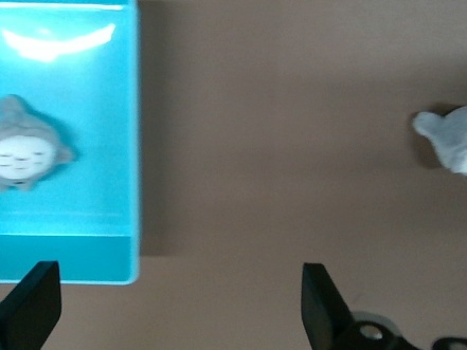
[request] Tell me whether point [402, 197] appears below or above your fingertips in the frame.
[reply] Above.
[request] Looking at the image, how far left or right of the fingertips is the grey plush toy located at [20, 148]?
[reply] Left by 19.7 cm.
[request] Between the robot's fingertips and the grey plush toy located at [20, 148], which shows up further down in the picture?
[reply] The robot's fingertips.
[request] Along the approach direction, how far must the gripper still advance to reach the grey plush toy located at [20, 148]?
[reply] Around 29.3 cm.
